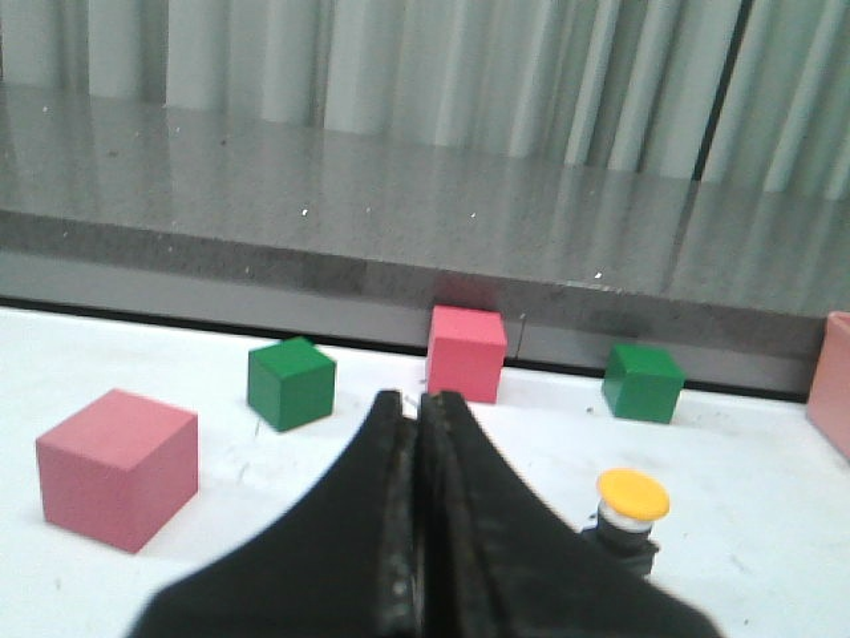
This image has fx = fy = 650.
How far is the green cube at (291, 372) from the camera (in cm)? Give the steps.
Real size ≈ 6.7 cm
Endpoints: (291, 339), (291, 427)
Size in the image = 427 - 339 = 88 px
Distance from the camera = focal length * real size / size in the image = 650 * 6.7 / 88 = 49.5 cm
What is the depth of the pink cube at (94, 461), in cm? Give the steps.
Real size ≈ 9.5 cm
Endpoints: (37, 443), (195, 493)
Size in the image = sqrt((195 - 37)^2 + (493 - 443)^2) = 166 px
Distance from the camera = focal length * real size / size in the image = 650 * 9.5 / 166 = 37.2 cm
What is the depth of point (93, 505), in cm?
35.3
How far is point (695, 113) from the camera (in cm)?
115.6
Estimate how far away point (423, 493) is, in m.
0.107
